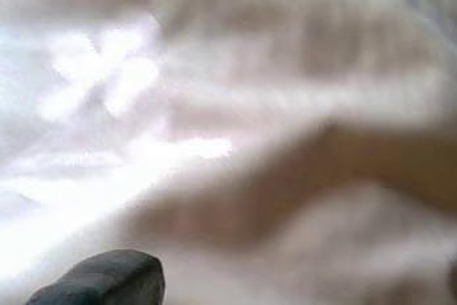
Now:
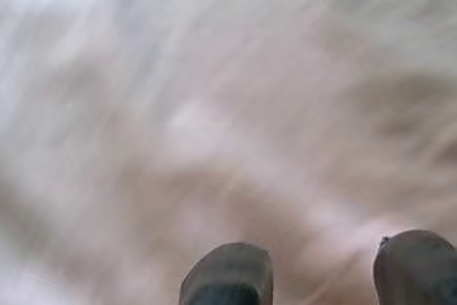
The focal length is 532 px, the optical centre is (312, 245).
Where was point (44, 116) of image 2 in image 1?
out of view
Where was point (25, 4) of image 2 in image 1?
out of view
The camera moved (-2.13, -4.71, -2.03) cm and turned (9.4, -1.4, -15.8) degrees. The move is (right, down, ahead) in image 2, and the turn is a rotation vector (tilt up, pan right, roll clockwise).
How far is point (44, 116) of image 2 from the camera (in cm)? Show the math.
Same point in image 1: out of view, so can't triangulate
Depth ≈ 21.7 cm
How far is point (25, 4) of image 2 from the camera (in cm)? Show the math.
Same point in image 1: out of view, so can't triangulate
Depth ≈ 24.7 cm
